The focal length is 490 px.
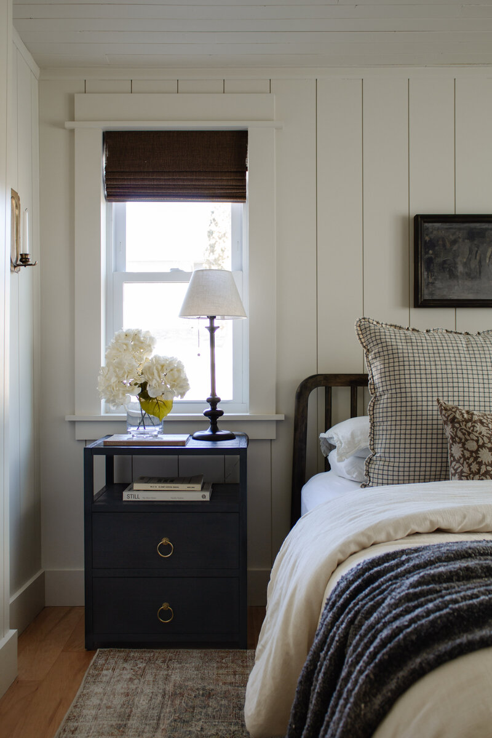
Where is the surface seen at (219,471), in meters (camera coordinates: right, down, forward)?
(-0.12, 0.49, 2.32)

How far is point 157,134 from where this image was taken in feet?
7.52

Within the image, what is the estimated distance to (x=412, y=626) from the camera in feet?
2.37

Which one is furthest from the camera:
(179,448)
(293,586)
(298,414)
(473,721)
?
(298,414)

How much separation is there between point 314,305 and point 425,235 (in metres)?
0.59

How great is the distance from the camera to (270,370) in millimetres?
2283

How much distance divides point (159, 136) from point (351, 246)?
40.8 inches

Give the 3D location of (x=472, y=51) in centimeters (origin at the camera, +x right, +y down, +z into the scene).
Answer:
(100, -140, 215)

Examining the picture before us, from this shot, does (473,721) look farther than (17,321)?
No

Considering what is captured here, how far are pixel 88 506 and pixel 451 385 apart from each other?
54.7 inches

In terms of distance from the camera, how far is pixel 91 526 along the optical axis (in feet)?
6.06

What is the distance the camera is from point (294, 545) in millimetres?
1348

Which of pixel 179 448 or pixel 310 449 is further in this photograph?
pixel 310 449

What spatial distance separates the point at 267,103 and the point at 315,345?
114 centimetres

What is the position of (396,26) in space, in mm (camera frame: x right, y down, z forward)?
(608, -1382, 1970)

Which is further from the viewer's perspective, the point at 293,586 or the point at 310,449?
the point at 310,449

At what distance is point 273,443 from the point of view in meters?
2.30

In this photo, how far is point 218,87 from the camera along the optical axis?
2.27 meters

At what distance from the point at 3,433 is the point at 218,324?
3.62ft

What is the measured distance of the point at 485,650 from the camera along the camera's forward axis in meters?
0.68

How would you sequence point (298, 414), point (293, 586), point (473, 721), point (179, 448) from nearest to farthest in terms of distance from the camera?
point (473, 721), point (293, 586), point (179, 448), point (298, 414)

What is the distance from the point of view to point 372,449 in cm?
171

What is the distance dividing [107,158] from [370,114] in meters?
1.25
